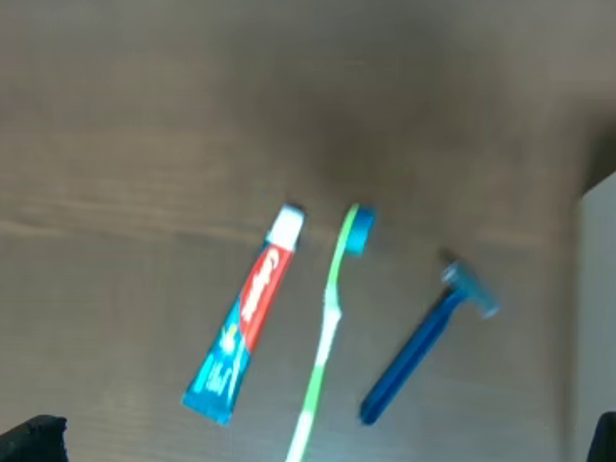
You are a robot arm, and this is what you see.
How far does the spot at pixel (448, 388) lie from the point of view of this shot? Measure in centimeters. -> It's about 34.6 centimeters away.
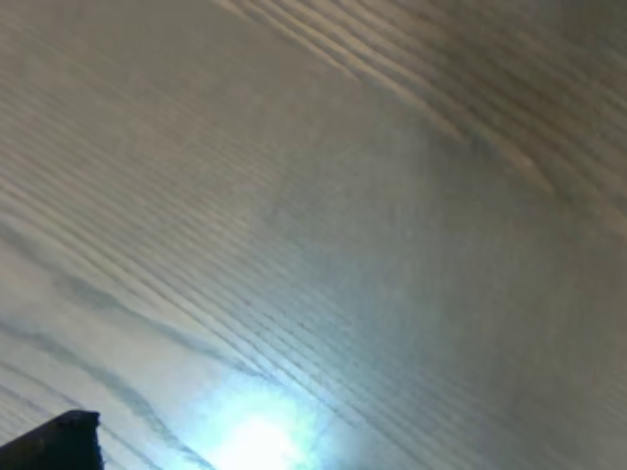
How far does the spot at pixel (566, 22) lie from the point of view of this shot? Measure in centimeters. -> It's about 33.8 centimeters away.
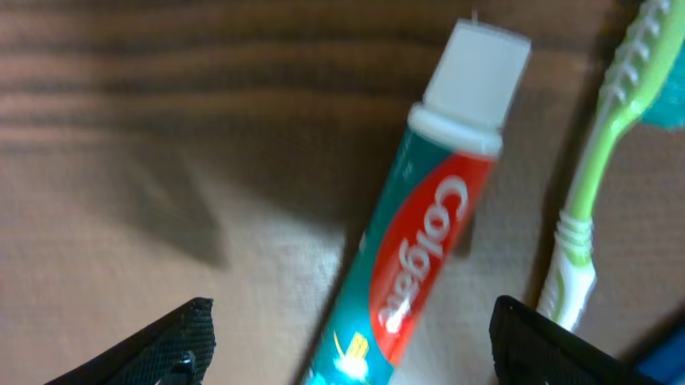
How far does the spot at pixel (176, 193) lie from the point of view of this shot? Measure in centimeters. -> It's about 9.8 centimeters away.
